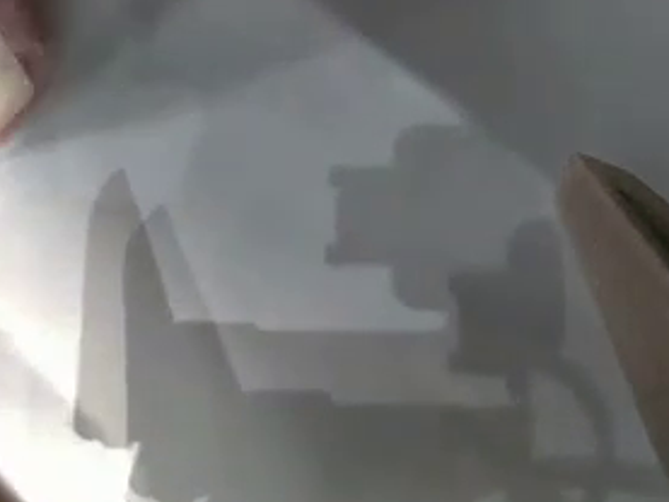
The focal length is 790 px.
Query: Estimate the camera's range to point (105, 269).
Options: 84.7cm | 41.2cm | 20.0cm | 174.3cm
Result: 20.0cm
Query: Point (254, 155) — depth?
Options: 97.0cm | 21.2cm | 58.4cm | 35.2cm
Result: 21.2cm
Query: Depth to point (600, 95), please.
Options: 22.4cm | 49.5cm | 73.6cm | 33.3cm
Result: 22.4cm
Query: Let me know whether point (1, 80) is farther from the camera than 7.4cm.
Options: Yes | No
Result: Yes
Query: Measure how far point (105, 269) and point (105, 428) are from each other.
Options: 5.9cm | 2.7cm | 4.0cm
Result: 4.0cm
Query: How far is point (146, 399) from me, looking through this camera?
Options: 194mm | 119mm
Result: 194mm
